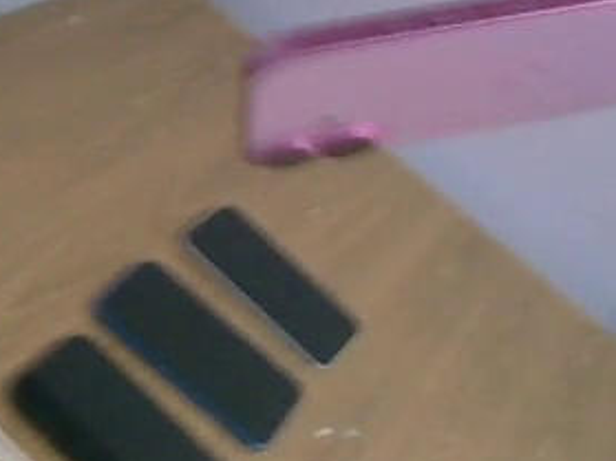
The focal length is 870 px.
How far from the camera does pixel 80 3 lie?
79.6cm

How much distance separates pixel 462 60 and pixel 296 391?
0.41 m

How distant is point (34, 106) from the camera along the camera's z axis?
0.67m

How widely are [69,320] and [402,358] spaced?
26.9 cm

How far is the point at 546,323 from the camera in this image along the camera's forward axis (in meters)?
0.82

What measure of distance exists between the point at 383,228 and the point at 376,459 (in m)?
0.25

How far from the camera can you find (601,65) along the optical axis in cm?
23.5

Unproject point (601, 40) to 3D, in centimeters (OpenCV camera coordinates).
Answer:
(7.4, -4.8, 22.6)

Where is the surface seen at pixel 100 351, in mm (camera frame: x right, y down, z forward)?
(-131, 76, 537)

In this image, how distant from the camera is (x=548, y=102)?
0.809 feet

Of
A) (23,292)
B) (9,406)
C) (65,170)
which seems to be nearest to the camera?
(9,406)

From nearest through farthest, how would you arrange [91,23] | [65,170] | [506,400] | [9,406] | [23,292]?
[9,406]
[23,292]
[65,170]
[506,400]
[91,23]

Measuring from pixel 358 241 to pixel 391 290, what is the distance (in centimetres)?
5.3

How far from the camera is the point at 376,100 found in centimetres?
22.9

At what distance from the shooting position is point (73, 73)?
721mm

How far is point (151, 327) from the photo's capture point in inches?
22.51

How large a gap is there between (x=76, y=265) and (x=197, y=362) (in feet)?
0.35

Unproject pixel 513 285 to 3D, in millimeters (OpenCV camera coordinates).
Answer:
(191, 52, 834)

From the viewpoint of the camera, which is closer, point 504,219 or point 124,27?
point 124,27

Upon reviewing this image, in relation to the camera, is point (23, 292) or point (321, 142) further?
point (23, 292)

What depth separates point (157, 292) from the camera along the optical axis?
59.5 centimetres

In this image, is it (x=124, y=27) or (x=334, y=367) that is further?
(x=124, y=27)

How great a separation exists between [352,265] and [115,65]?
0.27 metres
